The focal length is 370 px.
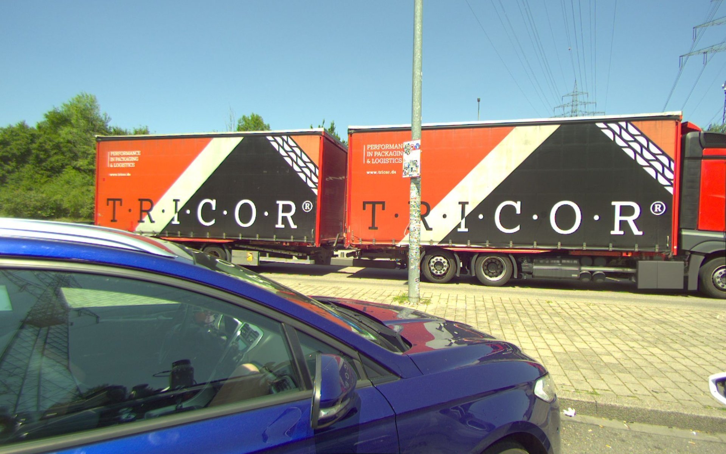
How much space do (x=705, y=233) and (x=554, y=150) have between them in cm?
367

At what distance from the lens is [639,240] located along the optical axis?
28.0ft

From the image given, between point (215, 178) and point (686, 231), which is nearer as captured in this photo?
point (686, 231)

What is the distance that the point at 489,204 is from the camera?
9.25 metres

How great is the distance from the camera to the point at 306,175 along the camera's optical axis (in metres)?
10.7

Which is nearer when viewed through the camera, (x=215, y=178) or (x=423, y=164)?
(x=423, y=164)

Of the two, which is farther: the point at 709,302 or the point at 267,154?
the point at 267,154

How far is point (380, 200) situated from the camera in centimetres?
985

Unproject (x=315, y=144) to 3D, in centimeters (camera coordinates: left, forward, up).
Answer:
(153, 1137, 250)

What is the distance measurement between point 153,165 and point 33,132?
40830 mm

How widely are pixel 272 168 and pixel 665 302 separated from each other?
965cm

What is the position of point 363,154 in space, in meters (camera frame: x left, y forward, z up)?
(0.06, 9.95, 1.94)

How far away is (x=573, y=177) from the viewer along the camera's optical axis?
8.88 metres

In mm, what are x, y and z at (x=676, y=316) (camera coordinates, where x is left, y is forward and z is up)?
(-4850, 5806, -1303)

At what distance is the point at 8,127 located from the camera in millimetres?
37905

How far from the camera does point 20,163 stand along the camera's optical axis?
38.2m

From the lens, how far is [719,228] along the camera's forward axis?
8.61 m

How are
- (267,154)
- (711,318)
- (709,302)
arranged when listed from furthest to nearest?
(267,154)
(709,302)
(711,318)

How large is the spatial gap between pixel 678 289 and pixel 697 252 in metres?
0.96

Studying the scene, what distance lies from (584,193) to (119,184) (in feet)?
43.9

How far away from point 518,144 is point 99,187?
12.7 meters

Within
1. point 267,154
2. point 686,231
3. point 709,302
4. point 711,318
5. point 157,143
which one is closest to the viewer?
point 711,318

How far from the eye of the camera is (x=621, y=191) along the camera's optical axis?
28.3ft
